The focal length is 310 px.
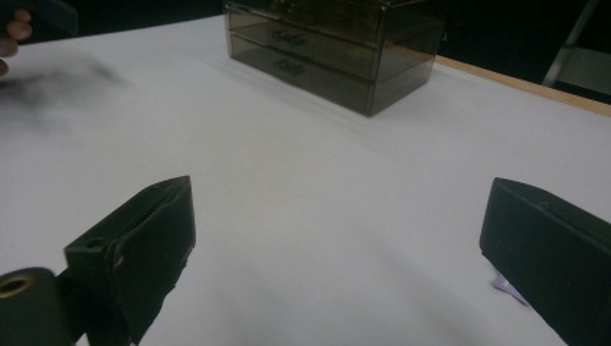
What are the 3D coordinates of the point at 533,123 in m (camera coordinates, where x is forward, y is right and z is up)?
(0.314, 0.232, 0.051)

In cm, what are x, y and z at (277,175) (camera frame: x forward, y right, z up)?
(24.1, -2.1, -0.1)

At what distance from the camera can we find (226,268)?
17.8cm

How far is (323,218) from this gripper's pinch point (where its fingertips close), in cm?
9.9

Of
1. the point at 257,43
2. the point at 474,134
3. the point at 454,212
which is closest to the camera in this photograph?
the point at 454,212

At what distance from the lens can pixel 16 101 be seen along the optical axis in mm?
320

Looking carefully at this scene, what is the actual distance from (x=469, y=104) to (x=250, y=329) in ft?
1.046

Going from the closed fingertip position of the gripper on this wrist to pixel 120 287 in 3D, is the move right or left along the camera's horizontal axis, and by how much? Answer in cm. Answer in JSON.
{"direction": "left", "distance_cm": 4.3}

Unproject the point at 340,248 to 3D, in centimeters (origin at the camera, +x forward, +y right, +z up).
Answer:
(19.1, 2.2, -4.6)

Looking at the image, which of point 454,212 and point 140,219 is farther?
point 454,212

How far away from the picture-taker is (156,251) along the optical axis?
2.71 inches

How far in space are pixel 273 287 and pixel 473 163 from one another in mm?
195

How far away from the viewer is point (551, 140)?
29.0 cm

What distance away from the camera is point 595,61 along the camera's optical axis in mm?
1214

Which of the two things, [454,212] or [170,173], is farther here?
[170,173]

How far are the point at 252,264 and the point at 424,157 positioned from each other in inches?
6.64

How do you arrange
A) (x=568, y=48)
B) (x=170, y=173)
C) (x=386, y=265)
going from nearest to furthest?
(x=386, y=265) < (x=170, y=173) < (x=568, y=48)

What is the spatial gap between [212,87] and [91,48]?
232mm

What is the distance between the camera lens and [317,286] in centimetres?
17.1

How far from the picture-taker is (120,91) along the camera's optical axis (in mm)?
343

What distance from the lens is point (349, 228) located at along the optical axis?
20.3cm

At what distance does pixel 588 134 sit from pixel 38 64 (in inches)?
24.68

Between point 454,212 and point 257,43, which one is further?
point 257,43

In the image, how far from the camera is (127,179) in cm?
23.2

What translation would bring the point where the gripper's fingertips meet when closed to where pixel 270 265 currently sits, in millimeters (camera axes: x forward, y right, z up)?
(68, -29, -45)

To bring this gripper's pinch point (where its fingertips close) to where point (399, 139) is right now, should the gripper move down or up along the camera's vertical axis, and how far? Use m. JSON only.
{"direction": "up", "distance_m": 0.040}
